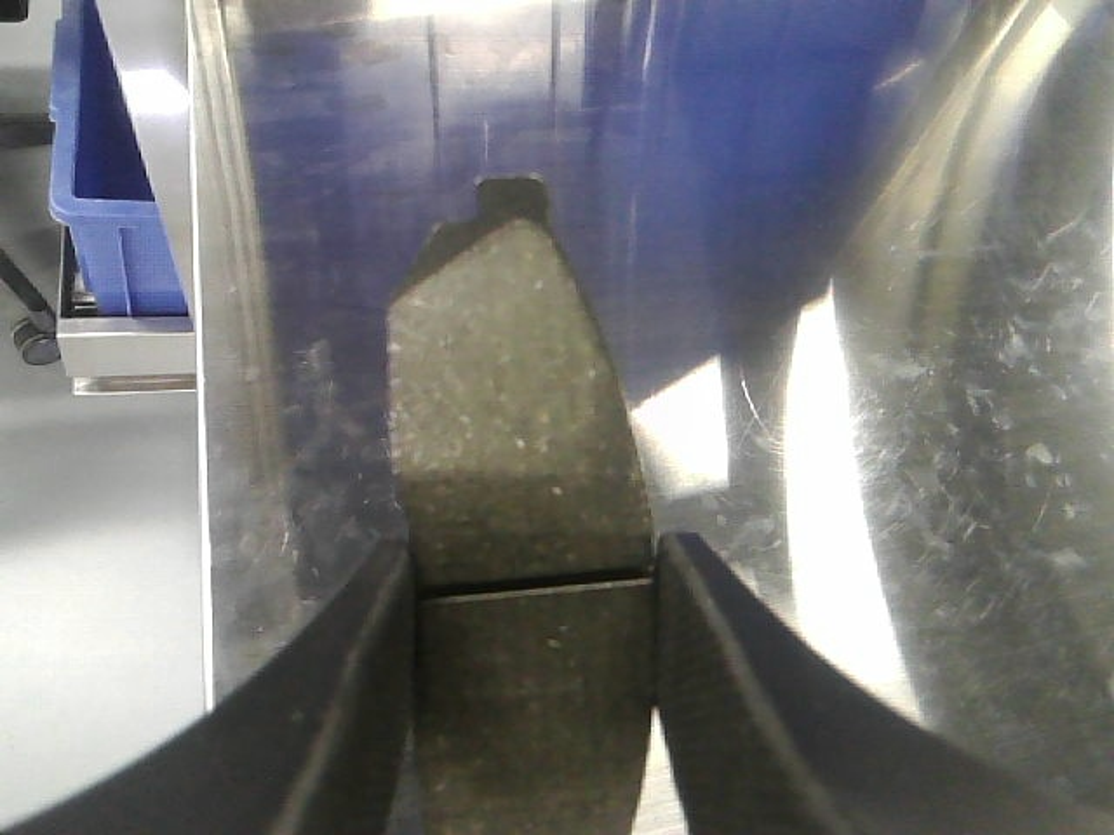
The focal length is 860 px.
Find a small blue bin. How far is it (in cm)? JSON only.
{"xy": [101, 199], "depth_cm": 75.7}
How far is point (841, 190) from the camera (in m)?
0.429
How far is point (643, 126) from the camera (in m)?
0.431
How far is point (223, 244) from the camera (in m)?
0.346
